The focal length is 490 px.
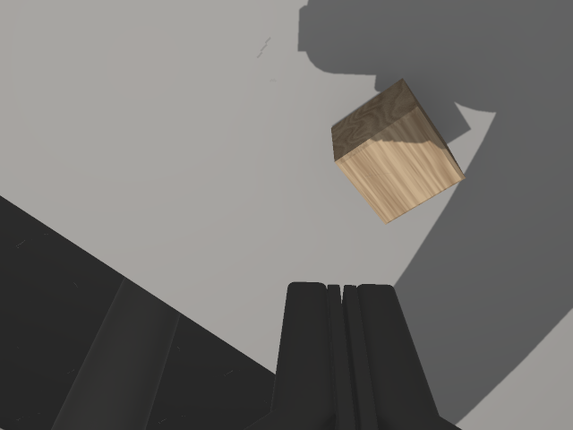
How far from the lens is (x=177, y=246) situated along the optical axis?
0.204 meters

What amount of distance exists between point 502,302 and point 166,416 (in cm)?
134.8

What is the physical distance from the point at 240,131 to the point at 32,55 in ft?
0.239

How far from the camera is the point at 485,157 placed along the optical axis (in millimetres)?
177

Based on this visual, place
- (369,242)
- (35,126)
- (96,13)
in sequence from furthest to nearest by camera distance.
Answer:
(369,242)
(35,126)
(96,13)

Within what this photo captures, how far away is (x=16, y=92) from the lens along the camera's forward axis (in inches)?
6.69

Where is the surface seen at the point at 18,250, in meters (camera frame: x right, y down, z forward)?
(-0.587, 0.077, 1.073)

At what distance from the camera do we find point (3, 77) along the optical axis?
0.167m

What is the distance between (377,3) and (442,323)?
0.465 ft

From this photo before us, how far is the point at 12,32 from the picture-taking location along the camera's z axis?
159 millimetres

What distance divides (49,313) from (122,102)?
1.158 m

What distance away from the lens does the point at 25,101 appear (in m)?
0.172

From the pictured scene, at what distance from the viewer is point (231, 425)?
139.0 cm

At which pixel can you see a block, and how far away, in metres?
(394,153), 0.146 metres

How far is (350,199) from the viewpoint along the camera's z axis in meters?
0.189

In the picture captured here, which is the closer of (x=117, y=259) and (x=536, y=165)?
(x=536, y=165)

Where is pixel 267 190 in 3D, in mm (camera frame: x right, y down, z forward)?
(-7, -9, 188)
